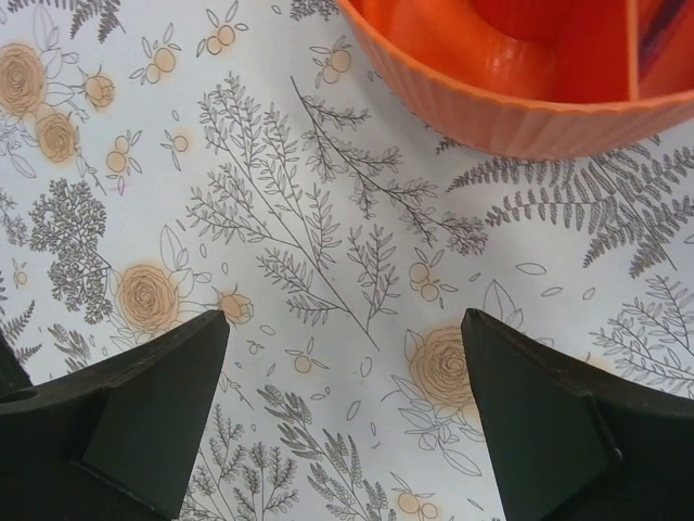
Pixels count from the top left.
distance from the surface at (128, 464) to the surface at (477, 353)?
97 mm
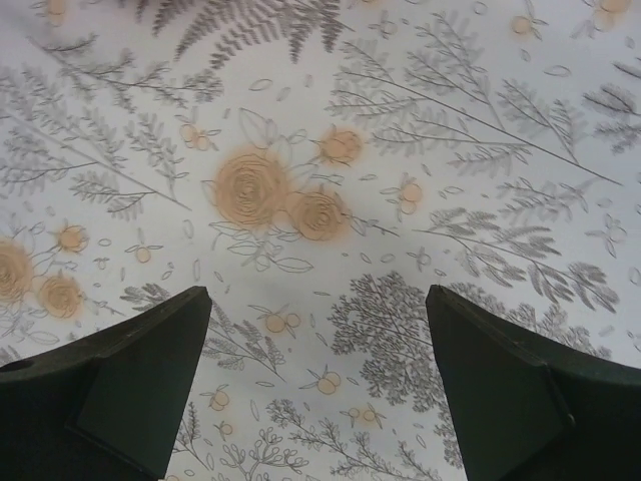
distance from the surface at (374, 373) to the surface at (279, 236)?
94 mm
